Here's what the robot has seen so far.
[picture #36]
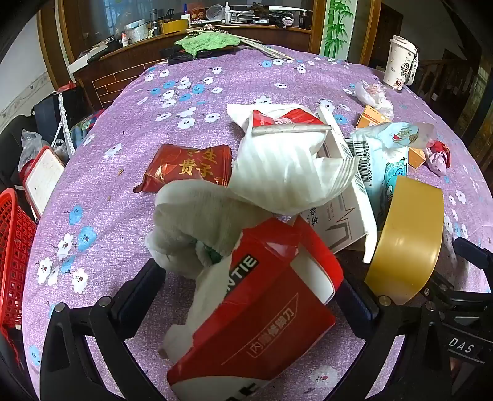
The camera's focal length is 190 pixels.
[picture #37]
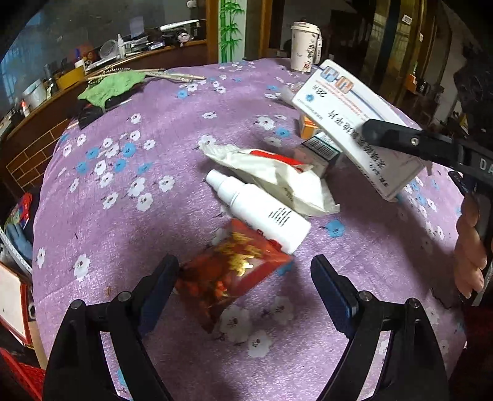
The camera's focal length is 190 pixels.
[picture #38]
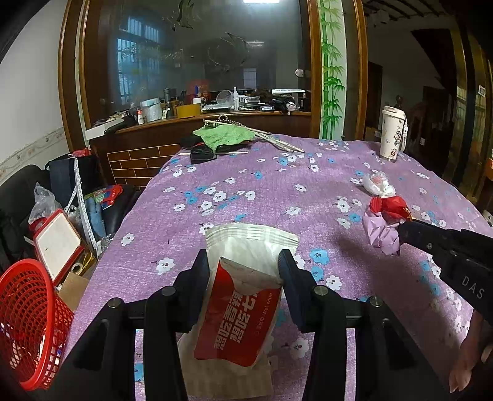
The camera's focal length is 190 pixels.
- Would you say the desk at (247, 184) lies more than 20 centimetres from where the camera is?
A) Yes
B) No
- A
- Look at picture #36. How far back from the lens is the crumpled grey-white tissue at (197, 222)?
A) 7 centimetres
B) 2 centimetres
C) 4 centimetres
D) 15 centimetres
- A
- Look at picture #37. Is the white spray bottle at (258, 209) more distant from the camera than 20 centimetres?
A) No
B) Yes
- A
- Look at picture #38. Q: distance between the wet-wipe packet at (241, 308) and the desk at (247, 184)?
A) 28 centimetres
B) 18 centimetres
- A
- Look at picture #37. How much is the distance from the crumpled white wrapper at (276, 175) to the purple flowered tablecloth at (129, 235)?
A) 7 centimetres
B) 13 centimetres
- B
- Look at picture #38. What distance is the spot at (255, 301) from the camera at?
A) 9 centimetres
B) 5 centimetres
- A
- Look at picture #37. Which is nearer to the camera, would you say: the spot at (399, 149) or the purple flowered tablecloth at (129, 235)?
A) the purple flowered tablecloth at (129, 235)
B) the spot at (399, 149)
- B
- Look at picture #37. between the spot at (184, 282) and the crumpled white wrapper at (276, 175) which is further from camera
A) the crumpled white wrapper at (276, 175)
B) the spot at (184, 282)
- A
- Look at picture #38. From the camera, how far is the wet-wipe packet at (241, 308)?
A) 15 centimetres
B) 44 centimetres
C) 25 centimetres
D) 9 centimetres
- D
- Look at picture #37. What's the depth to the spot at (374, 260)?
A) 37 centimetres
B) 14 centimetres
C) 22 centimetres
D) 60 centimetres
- B
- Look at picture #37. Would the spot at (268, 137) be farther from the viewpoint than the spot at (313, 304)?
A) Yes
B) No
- A
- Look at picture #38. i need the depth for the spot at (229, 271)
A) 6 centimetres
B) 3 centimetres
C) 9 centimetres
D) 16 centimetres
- C
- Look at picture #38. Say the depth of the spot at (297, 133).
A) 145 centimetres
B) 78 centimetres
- B
